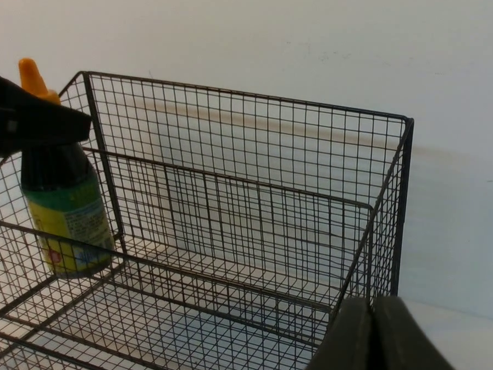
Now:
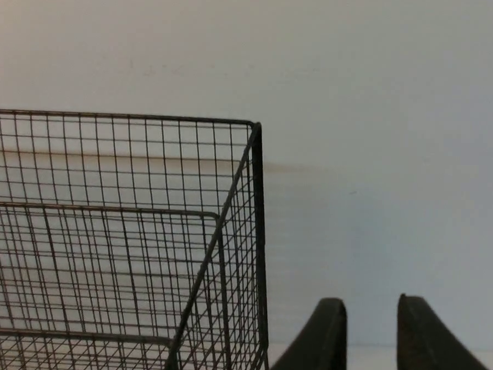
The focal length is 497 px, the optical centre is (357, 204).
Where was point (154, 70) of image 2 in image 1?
[330, 67]
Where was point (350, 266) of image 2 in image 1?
[478, 251]
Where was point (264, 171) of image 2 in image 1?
[411, 160]
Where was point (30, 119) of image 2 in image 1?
[230, 97]
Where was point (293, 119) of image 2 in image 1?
[444, 118]
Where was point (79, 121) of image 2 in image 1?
[268, 103]
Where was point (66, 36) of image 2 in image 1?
[263, 33]
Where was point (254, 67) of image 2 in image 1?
[415, 70]
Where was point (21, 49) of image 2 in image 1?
[228, 41]
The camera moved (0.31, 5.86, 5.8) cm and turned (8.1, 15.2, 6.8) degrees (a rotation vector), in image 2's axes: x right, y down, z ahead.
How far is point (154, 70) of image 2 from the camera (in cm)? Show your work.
In image 1: (330, 67)
Lens distortion: small
Corrected for the turn = (330, 67) rotated by (-8.1, -15.2, -6.8) degrees = (183, 147)
Parallax in y = 147 - 70 = 77 px
Pixels from centre = 147 - 204 = -57 px
Depth = (focal length · move down - pixels from centre · move ahead) / parallax = (497 · 5.86 - (-57) · 5.8) / 77 = (2912.42 - (-330.6)) / 77 = 3243.02 / 77 = 42.1 cm
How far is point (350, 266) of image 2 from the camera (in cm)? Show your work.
In image 1: (478, 251)
Lens distortion: small
Corrected for the turn = (478, 251) rotated by (-8.1, -15.2, -6.8) degrees = (354, 314)
Parallax in y = 314 - 266 = 48 px
Pixels from centre = 314 - 204 = 110 px
Depth = (focal length · move down - pixels from centre · move ahead) / parallax = (497 · 5.86 - 110 · 5.8) / 48 = (2912.42 - 638) / 48 = 2274.42 / 48 = 47.4 cm
